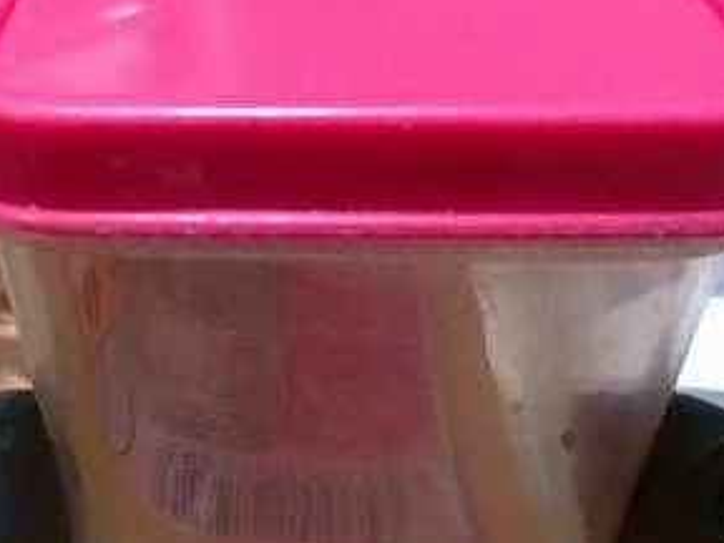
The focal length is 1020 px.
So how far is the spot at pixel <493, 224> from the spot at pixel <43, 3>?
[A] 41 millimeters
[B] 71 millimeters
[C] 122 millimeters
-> A
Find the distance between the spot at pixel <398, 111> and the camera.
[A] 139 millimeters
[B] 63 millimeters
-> B
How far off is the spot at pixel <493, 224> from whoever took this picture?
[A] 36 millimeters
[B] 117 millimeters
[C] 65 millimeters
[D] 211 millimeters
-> C
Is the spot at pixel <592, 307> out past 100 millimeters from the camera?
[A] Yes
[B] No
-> B
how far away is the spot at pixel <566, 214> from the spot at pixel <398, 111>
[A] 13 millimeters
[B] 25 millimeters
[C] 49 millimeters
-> A
